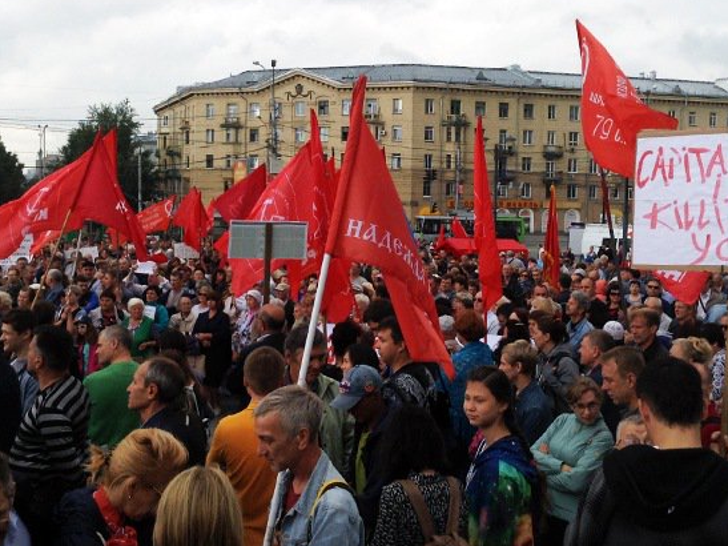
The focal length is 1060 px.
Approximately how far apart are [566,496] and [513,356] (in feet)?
3.18

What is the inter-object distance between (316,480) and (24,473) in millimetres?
2063

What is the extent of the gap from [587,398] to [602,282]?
983 cm

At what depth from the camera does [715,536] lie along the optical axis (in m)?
3.41

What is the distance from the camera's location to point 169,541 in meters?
3.18

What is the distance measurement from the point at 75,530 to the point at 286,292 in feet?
35.5

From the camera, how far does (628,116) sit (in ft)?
35.7

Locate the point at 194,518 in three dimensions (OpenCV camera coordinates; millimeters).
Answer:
(-504, 732, 3166)

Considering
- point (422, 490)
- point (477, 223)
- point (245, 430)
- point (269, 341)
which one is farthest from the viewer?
point (477, 223)

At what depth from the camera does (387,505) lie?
411 centimetres

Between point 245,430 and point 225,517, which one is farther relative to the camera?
point 245,430

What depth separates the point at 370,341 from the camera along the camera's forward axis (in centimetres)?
776

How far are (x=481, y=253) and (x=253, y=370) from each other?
6096 millimetres

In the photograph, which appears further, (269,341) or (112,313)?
(112,313)

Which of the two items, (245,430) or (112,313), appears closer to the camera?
(245,430)

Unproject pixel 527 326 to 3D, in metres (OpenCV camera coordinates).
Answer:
(1.52, 0.50, 9.83)

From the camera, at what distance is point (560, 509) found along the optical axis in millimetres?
5692

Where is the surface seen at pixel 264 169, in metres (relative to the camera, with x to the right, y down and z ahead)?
(-1.85, -1.92, 19.63)

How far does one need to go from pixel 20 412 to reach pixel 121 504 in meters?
2.36

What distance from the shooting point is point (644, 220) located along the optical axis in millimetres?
5524

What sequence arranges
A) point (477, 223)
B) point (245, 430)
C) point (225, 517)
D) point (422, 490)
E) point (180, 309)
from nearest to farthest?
point (225, 517) < point (422, 490) < point (245, 430) < point (477, 223) < point (180, 309)

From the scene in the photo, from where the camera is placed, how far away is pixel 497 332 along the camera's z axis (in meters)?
11.6

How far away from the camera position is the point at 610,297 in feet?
44.7
